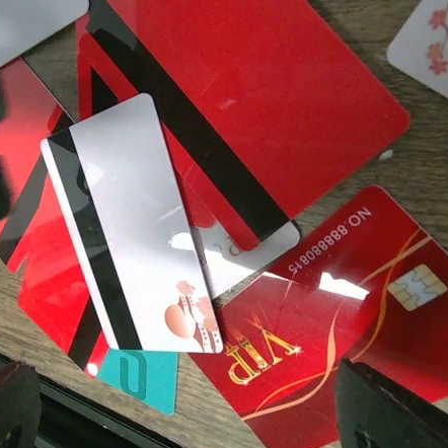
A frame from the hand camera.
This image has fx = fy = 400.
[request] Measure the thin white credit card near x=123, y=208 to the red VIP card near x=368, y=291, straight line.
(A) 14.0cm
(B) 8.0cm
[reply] (B)
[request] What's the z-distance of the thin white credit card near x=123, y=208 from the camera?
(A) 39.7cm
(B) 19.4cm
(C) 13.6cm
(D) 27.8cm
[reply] (C)
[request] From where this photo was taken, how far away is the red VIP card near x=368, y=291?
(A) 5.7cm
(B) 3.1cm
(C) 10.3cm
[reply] (C)
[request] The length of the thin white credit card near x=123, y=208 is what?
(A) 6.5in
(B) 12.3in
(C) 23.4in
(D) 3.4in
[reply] (D)
